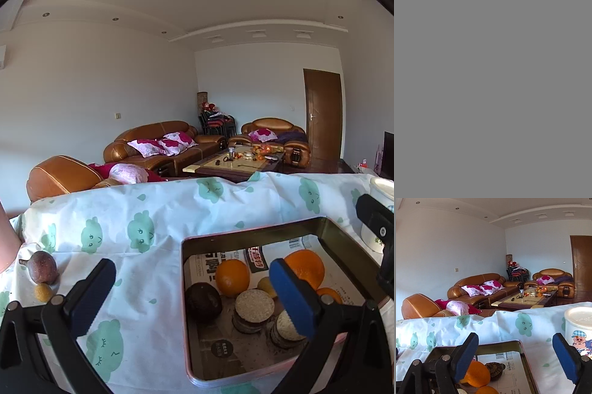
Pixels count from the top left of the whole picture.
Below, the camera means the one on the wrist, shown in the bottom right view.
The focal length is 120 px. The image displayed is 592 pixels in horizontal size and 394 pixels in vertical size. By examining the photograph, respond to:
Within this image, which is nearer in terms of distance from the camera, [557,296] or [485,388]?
[485,388]

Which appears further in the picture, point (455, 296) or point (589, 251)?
point (589, 251)

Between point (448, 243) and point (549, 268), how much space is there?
3.443 m

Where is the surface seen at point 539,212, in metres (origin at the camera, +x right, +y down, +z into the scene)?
(1.309, -2.765, 2.817)

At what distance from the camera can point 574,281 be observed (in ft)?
11.050

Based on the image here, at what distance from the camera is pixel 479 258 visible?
136.86 inches

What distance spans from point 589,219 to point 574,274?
7.739 feet

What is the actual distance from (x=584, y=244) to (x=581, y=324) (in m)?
4.450

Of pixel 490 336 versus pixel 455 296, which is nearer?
pixel 490 336

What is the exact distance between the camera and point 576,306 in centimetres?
19.8

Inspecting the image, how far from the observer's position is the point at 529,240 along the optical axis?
399.8 cm

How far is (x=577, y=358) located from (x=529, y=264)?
4533 mm

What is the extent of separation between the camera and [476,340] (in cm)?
10.2

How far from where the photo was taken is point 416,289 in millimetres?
2055

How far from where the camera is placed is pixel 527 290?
2.265 meters

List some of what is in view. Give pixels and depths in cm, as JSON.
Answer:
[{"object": "cartoon pig", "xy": [579, 342], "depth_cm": 14.2}]

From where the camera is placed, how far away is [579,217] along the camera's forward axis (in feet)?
8.289

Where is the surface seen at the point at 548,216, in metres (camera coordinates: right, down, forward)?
(1.733, -2.864, 3.055)
